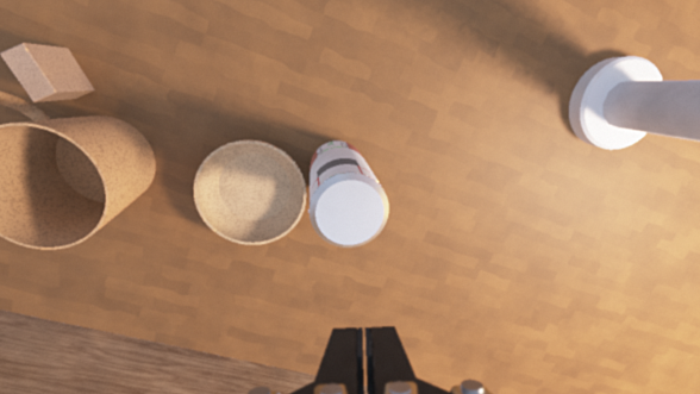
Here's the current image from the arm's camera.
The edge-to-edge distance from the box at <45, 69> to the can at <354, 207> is 7.7 inches.
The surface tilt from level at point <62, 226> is 87°.
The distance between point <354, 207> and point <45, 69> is 9.8 inches.
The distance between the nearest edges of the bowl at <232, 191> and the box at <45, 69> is 4.2 inches.
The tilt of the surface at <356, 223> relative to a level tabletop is 0°.
